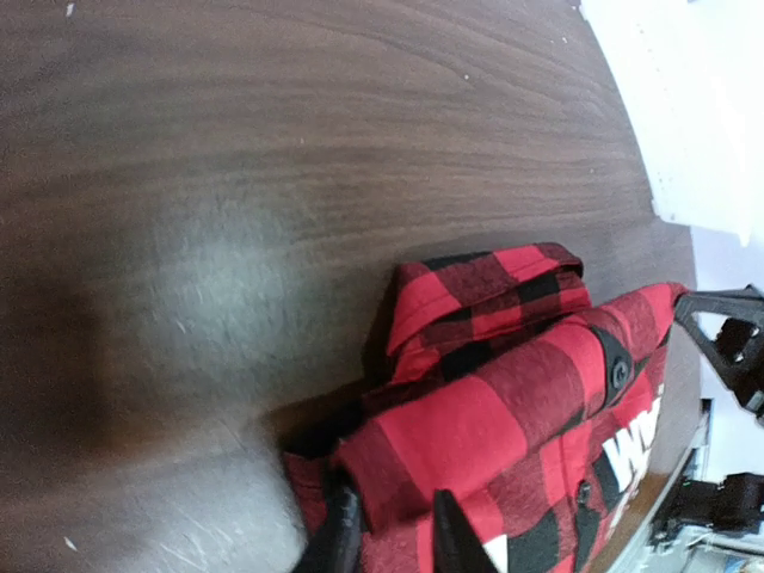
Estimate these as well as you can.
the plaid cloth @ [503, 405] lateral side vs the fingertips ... Right.
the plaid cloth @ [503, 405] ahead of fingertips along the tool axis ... 4 centimeters.
